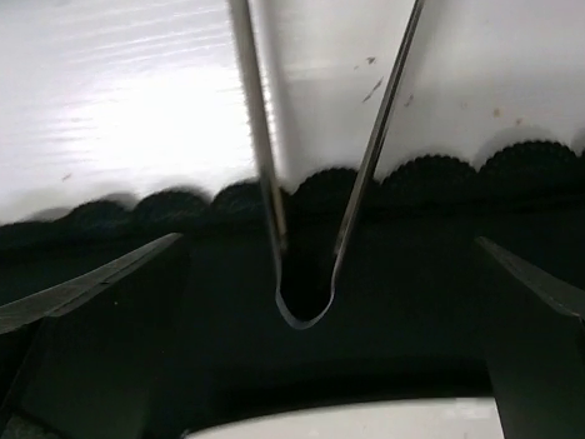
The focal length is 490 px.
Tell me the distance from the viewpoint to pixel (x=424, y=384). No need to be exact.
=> 205 mm
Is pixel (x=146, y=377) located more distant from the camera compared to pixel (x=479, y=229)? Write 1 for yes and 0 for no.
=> 0
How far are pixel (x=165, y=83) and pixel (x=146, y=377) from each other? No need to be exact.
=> 119 mm
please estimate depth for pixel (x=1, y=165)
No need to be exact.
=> 227 mm
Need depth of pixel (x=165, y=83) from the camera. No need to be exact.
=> 201 mm
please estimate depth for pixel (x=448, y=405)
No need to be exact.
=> 199 mm
